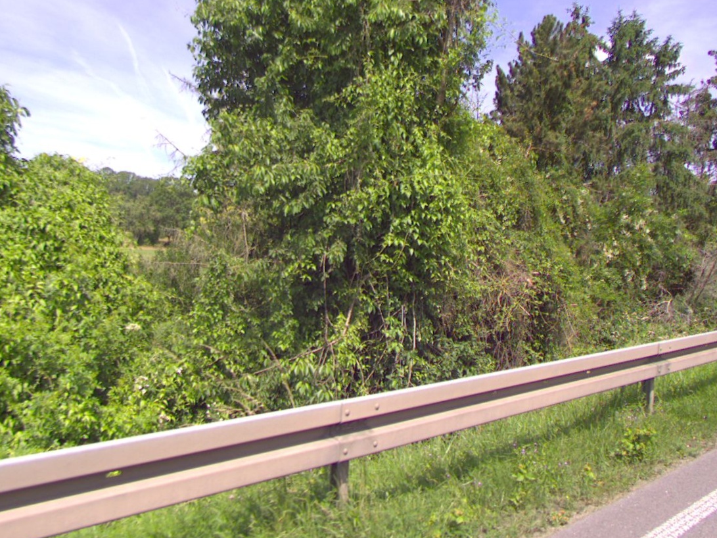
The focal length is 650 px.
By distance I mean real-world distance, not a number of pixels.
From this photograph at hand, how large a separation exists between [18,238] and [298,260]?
3.11 m

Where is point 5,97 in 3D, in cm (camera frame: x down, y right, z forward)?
(-195, -415, 728)

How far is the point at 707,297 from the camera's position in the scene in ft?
73.1

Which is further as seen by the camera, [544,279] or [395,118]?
[544,279]

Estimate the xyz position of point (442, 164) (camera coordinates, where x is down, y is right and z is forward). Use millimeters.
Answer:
(-1328, 1094, 8784)

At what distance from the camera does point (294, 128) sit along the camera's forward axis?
738cm

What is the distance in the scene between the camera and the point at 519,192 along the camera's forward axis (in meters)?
12.1

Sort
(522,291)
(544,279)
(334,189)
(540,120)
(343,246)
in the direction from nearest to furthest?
(343,246) → (334,189) → (522,291) → (544,279) → (540,120)

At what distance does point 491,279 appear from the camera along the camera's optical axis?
10.6 metres

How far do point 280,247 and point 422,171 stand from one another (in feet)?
6.87

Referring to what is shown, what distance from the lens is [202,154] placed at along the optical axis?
297 inches

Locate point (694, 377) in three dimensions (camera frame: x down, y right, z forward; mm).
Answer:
(1226, 3940, 8202)

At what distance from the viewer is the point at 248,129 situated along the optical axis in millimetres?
6847

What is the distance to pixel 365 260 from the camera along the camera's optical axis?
9042 mm

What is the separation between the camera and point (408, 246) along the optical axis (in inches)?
344

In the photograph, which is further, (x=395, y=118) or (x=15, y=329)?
(x=395, y=118)

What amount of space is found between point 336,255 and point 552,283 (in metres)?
6.04

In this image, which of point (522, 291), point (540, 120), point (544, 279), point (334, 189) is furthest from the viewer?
point (540, 120)

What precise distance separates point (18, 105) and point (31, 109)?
15cm

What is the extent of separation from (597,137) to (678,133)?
6.19 meters

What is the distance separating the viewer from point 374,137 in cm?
743

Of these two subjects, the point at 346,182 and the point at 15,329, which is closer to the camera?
the point at 15,329

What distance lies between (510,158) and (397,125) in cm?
490
